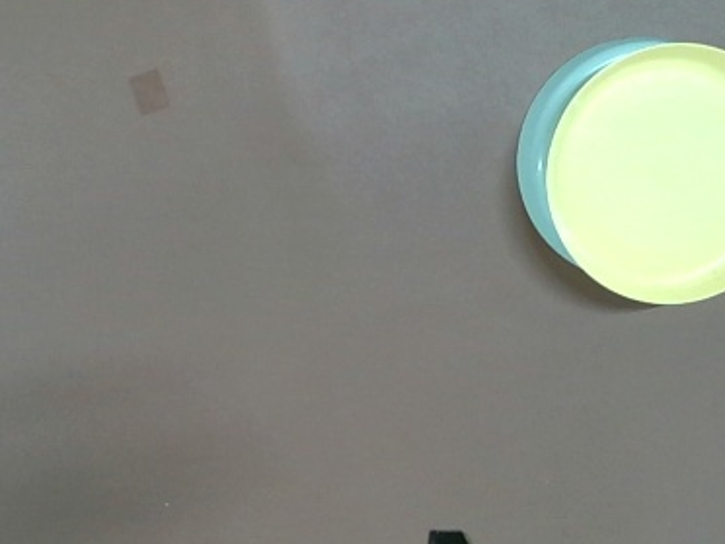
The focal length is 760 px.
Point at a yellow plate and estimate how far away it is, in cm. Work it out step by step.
Location: (675, 155)
Edge pixels: (675, 43), (675, 303)
Apparent size = 303 − 43 = 260 px
Physical size ≈ 18.5 cm
Depth = focal length × physical size ÷ apparent size = 760 × 18.5 ÷ 260 = 54.1 cm
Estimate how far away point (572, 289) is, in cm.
57.6
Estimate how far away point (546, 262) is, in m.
0.575
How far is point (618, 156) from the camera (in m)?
0.544
